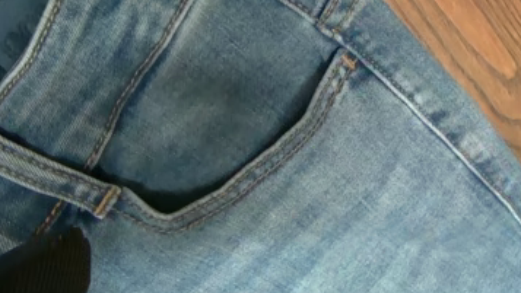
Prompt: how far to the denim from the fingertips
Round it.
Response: 13 centimetres

